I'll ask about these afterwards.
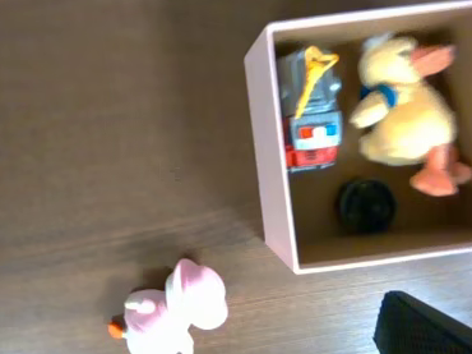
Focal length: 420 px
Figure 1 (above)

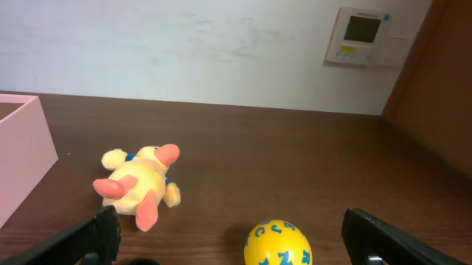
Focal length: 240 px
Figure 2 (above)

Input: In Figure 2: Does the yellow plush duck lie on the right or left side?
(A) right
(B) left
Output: B
